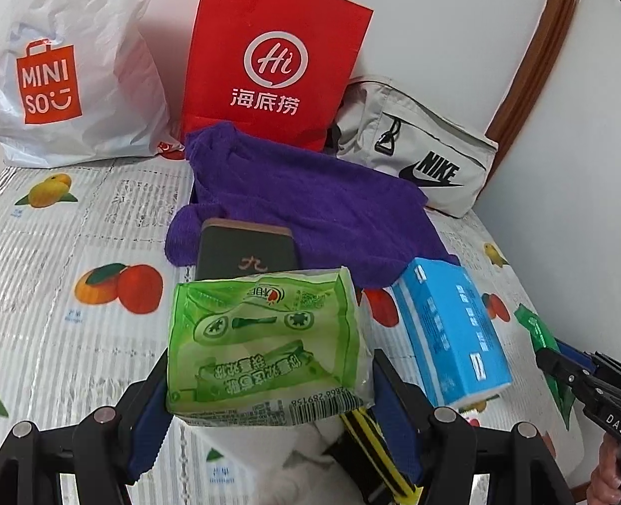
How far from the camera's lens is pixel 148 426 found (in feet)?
0.22

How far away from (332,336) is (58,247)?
285mm

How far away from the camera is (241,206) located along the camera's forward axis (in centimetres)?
34.5

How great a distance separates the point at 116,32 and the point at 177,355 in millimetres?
319

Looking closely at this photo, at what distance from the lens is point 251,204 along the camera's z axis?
0.35 m

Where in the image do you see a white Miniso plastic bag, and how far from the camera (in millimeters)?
(75, 66), 200 millimeters

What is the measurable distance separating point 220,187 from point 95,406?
27.0cm

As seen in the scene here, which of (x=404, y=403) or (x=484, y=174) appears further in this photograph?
(x=484, y=174)

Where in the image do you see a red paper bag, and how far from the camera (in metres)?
(274, 61), 0.351 metres

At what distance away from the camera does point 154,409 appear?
0.07 m

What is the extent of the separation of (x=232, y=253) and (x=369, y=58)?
0.49m

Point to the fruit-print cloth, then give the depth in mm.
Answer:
(29,326), 167 mm

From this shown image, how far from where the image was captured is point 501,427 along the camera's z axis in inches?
10.46

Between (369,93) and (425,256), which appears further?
(369,93)

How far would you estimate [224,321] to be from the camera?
0.10 meters

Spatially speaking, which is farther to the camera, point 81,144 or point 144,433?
point 81,144

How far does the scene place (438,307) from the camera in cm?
27.8

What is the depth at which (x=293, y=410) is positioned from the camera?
0.08 meters

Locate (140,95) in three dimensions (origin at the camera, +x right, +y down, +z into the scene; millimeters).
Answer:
(-196, -194, 292)

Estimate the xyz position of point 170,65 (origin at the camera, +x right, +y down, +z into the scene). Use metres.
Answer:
(-0.211, -0.304, 0.385)

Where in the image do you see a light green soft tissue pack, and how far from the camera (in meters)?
(264,341), 0.093 meters
